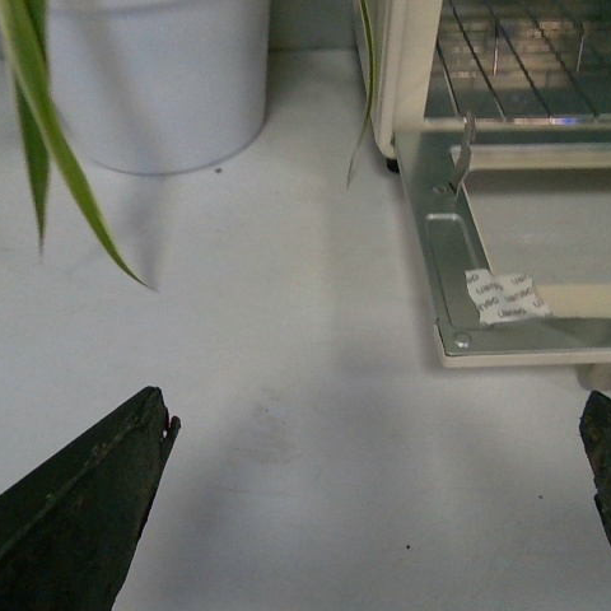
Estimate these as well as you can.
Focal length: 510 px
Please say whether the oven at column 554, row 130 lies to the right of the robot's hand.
yes
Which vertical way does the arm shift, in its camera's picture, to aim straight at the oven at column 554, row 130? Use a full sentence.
Seen from the hand camera, aiming at the oven at column 554, row 130 calls for a shift up.
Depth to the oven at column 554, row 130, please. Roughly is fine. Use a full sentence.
The distance from the camera to the oven at column 554, row 130 is 28 cm.
